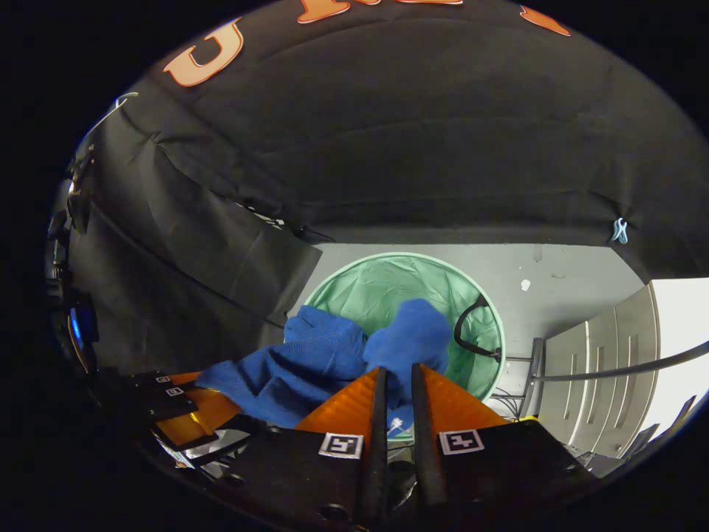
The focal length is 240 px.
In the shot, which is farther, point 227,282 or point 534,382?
point 227,282

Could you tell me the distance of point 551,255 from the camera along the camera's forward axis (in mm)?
818

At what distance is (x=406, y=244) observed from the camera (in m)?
1.127

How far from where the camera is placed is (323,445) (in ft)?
0.205

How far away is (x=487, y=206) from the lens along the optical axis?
75.5 centimetres

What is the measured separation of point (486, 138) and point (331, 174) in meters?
0.490

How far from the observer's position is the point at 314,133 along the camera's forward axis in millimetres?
565

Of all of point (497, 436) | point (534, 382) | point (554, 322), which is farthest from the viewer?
point (554, 322)

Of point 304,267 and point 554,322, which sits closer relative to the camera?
point 554,322

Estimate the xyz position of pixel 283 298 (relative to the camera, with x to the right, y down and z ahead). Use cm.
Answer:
(-37.0, 18.4, 118.1)

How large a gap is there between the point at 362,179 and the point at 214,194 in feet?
1.785

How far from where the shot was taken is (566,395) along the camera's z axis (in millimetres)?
338

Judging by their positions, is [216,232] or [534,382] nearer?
[534,382]

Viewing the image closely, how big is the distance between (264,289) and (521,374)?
1.205 metres

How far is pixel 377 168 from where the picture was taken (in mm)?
693

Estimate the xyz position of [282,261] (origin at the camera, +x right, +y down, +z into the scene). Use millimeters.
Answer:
(-327, -26, 1037)

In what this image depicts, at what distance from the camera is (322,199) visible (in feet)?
2.750

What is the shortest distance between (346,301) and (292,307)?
0.810m

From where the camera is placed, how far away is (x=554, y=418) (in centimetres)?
33.8

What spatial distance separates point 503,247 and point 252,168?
112.7cm

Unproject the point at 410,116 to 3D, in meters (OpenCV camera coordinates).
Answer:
(0.126, -0.447, 0.492)

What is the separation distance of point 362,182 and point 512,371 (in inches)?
38.41

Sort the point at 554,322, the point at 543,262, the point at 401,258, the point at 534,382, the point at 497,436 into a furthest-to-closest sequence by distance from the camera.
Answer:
1. the point at 543,262
2. the point at 554,322
3. the point at 534,382
4. the point at 401,258
5. the point at 497,436
